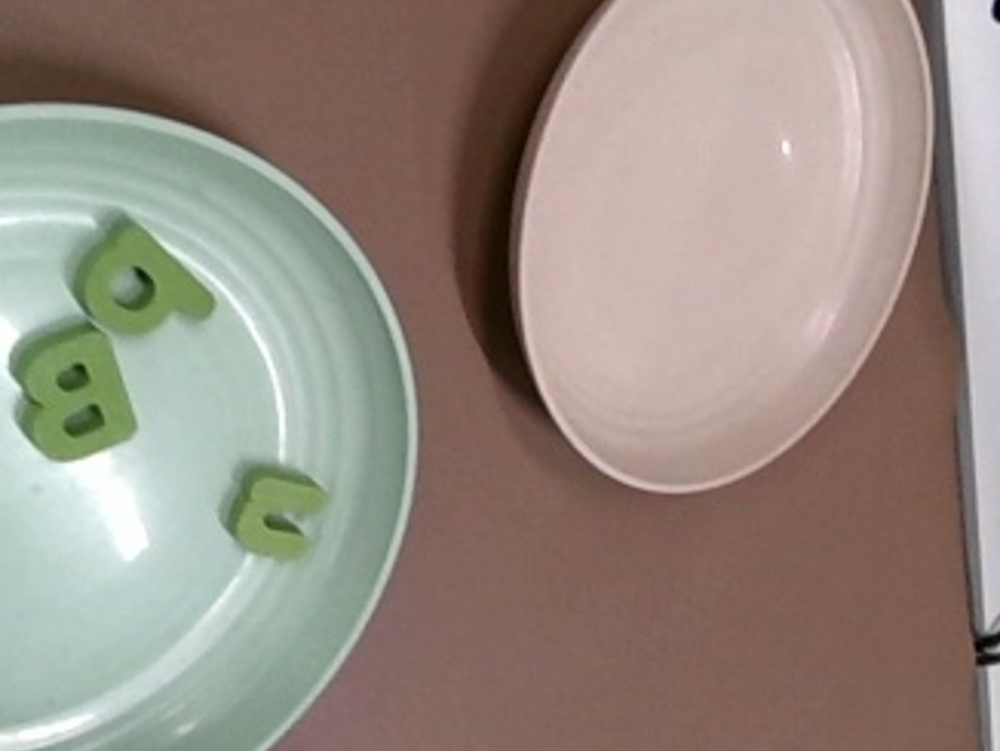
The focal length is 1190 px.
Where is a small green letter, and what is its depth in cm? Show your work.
Position in the image: (78, 412)
Edges: (46, 331), (89, 453)
Size in the image = √((89 − 46)² + (453 − 331)²) = 129 px
Physical size ≈ 3.2 cm
Distance = focal length × physical size / size in the image = 1190 × 3.2 / 129 = 29.5 cm
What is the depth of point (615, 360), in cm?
41.5
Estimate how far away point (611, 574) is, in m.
0.46
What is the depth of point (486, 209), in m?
0.37
